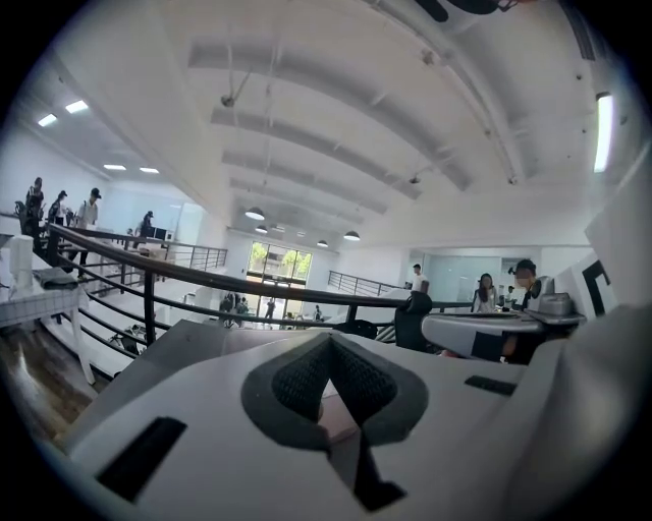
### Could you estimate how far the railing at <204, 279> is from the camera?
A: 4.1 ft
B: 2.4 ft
B

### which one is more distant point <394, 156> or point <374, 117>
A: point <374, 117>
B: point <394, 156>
B

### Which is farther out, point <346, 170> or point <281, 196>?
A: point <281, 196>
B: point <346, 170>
A

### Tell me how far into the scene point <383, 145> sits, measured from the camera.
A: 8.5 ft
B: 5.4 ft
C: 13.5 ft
A

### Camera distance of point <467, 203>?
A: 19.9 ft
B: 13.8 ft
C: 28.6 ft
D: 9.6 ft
D

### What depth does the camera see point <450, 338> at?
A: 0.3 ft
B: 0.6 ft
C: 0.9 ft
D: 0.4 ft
A

